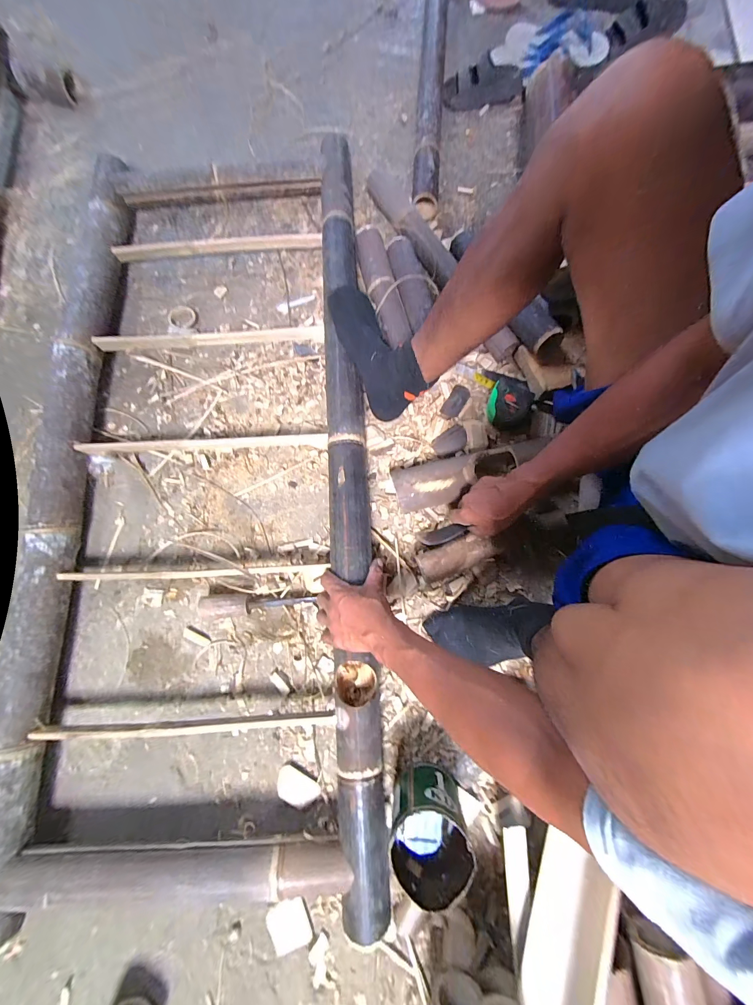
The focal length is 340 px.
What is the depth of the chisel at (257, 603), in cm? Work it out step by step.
Edge pixels: (198, 606), (316, 600)
Actual size ~ 20.2 cm
Apparent size = sqrt((316 - 198)**2 + (606 - 600)**2) = 118 px
Distance = focal length * actual size / apparent size = 340 * 20.2 / 118 = 58.2 cm
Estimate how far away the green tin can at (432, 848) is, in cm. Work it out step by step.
Edge pixels: (410, 767), (445, 911)
Actual size ~ 20.7 cm
Apparent size = sqrt((445 - 410)**2 + (911 - 767)**2) = 148 px
Distance = focal length * actual size / apparent size = 340 * 20.7 / 148 = 47.6 cm
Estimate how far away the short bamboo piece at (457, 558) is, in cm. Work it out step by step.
Edge pixels: (418, 573), (494, 542)
Actual size ~ 14.2 cm
Apparent size = sqrt((494 - 418)**2 + (573 - 542)**2) = 82 px
Distance = focal length * actual size / apparent size = 340 * 14.2 / 82 = 58.9 cm
